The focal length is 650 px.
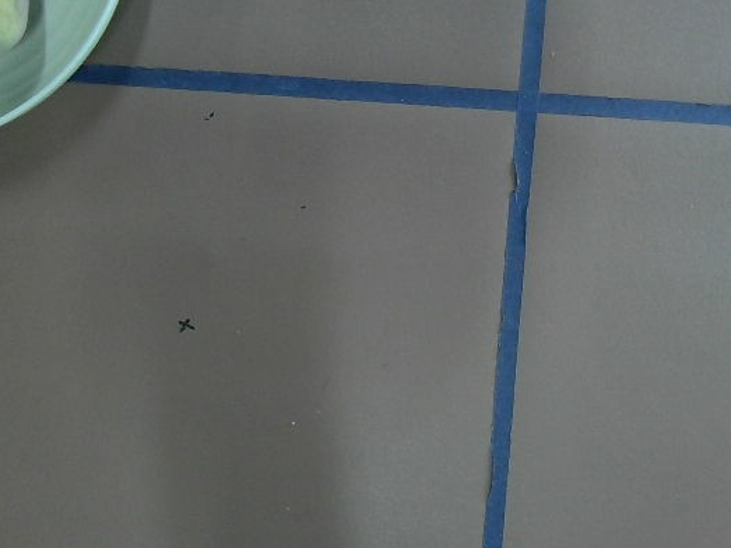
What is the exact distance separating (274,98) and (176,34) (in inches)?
2.29

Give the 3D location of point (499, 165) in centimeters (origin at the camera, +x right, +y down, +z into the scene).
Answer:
(6.8, -5.5, 32.4)

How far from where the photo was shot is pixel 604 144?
321mm

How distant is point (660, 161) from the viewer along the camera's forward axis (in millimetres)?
321

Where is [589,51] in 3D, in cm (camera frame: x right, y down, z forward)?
(11.2, -11.2, 31.8)

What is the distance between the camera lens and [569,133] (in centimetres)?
32.1

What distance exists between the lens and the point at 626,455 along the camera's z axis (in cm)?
33.2

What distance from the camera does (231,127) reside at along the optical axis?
32.8 cm

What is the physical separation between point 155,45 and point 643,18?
9.63 inches

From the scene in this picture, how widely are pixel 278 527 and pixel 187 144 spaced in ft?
0.667

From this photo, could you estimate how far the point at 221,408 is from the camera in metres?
0.339

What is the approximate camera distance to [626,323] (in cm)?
32.7

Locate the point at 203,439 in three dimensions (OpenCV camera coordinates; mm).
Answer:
(-84, 86, 340)

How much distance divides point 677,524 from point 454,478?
0.119 m

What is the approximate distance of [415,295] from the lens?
0.331m

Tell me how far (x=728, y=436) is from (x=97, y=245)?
1.117ft

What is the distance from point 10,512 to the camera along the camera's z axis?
1.138 feet

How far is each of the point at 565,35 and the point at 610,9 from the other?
26 millimetres

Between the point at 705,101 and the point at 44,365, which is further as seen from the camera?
the point at 44,365
